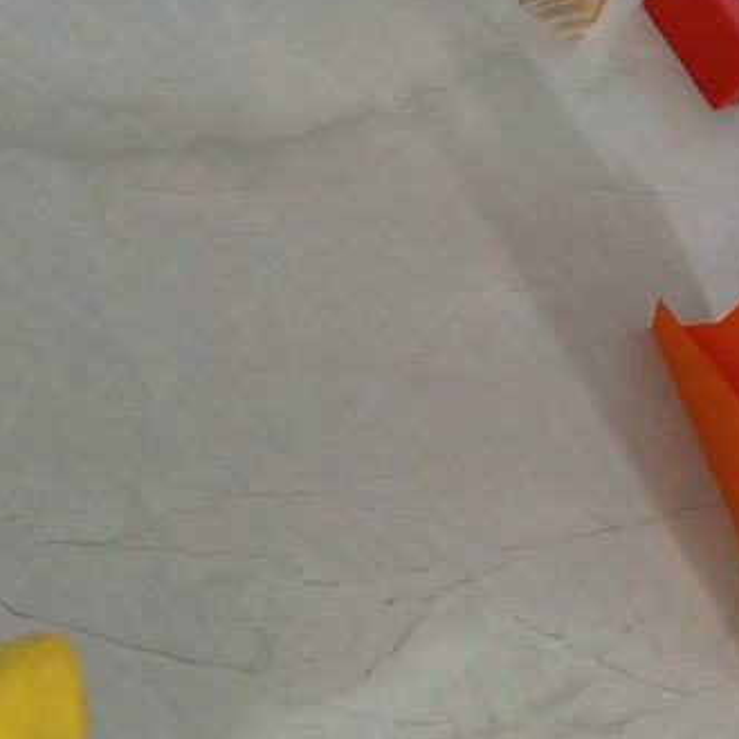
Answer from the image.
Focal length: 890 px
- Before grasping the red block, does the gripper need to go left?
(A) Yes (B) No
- B
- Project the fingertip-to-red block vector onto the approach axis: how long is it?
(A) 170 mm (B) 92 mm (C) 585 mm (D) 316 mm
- D
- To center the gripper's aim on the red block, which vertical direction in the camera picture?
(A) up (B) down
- A
